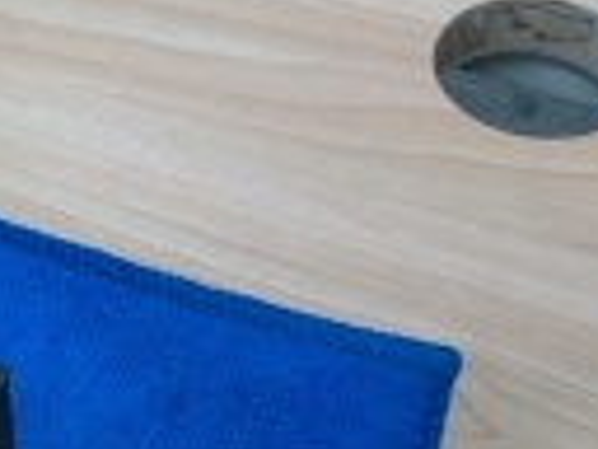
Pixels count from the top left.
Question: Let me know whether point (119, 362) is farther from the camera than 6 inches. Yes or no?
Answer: yes

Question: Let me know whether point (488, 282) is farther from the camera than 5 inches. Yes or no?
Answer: yes

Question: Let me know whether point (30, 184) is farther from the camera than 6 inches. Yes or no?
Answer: yes

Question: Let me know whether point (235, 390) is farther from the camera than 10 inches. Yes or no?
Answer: no

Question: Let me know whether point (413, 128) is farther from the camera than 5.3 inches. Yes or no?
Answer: yes

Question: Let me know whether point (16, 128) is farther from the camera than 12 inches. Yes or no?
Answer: no

